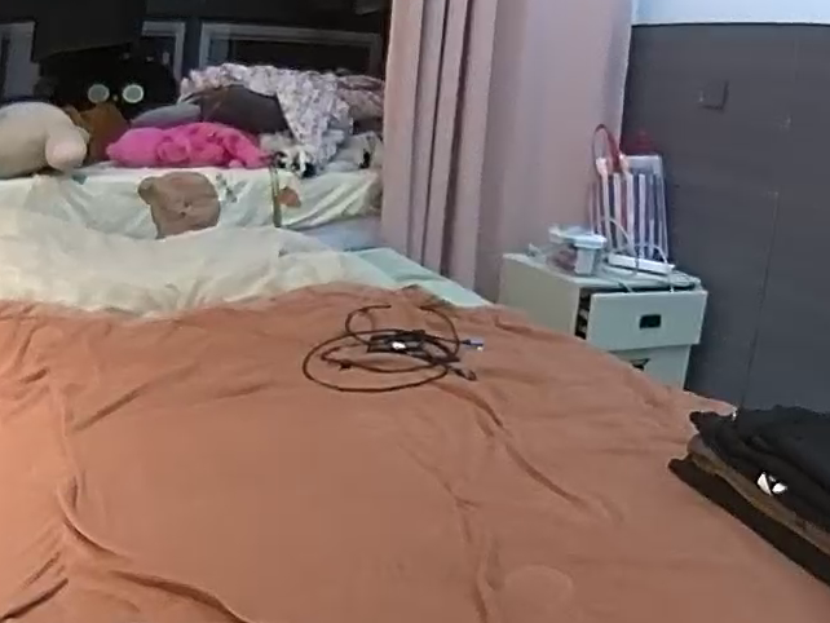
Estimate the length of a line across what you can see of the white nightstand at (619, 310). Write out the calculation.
True span: about 53.4 cm
Edge pixels: (501, 271), (700, 337)
Span in pixels = sqrt((700 - 501)^2 + (337 - 271)^2) = 210 px
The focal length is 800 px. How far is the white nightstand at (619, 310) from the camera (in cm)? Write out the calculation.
Depth = focal length * true span / span in pixels = 800 * 53.4 / 210 = 203.4 cm
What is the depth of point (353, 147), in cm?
198.1
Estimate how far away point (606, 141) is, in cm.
201.9
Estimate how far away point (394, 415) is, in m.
0.945
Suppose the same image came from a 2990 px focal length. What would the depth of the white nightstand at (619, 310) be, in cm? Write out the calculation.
Depth = focal length * true span / span in pixels = 2990 * 53.4 / 210 = 760.3 cm
